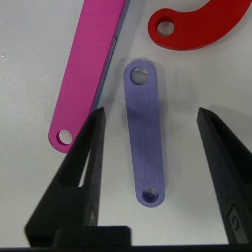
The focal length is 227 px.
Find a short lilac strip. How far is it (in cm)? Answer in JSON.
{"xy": [144, 135], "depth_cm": 13.4}
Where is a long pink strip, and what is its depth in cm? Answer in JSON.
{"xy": [87, 75], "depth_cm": 12.3}
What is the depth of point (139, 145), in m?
0.136
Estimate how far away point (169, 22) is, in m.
0.124
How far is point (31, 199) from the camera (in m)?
0.156
